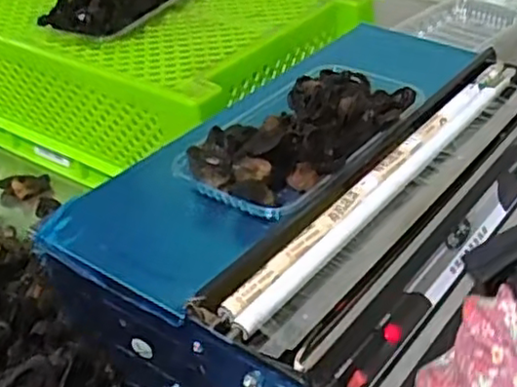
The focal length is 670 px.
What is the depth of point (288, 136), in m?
0.598
